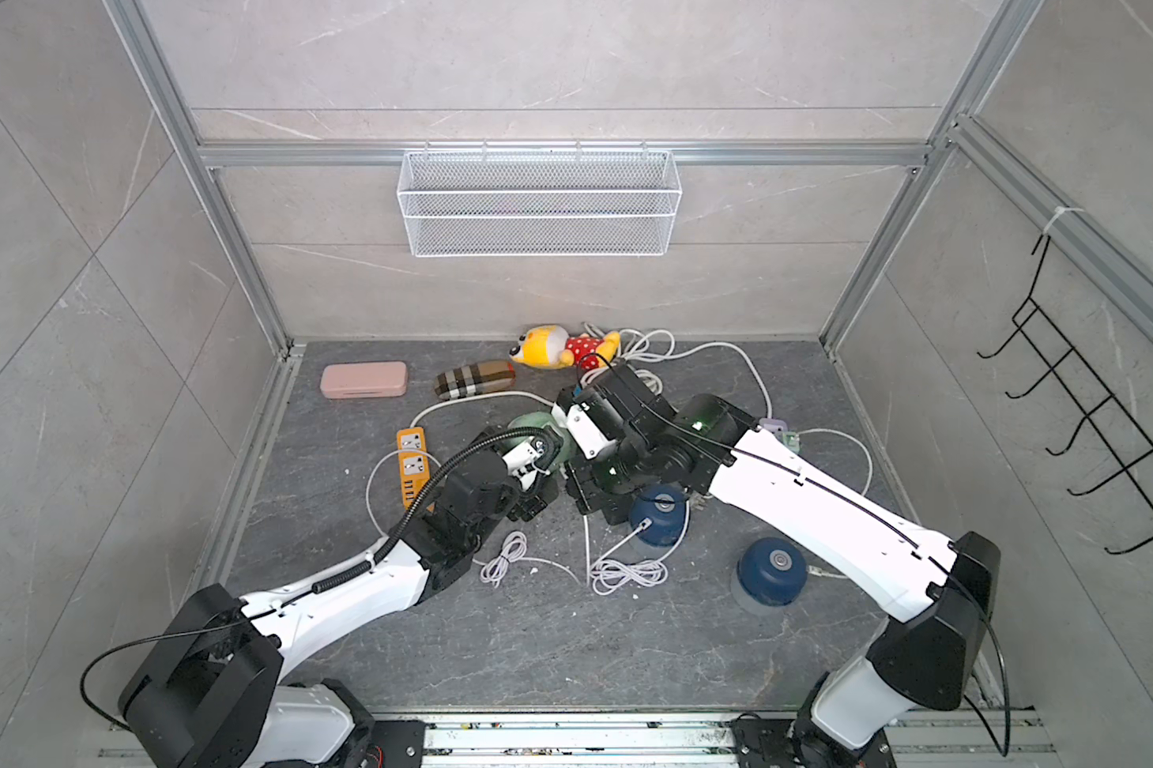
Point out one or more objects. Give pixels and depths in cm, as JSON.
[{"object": "brown plaid pouch", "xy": [487, 376], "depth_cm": 112.5}, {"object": "pink rectangular case", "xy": [337, 378], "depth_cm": 114.8}]
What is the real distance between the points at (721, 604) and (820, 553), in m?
0.439
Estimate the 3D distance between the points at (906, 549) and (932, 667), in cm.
9.0
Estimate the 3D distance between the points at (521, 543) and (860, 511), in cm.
55.9
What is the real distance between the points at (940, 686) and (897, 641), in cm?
4.5
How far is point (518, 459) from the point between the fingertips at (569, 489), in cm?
8.5
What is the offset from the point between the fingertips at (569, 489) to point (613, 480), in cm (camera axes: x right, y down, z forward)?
4.1, -3.1, -12.5
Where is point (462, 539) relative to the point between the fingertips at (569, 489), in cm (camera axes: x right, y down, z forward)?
-12.6, 3.5, -12.0
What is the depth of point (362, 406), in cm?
112.1
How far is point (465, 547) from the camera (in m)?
0.642
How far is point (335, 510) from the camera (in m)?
0.985
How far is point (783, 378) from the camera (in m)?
1.174
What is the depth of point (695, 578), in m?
0.906
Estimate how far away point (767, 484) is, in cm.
48.6
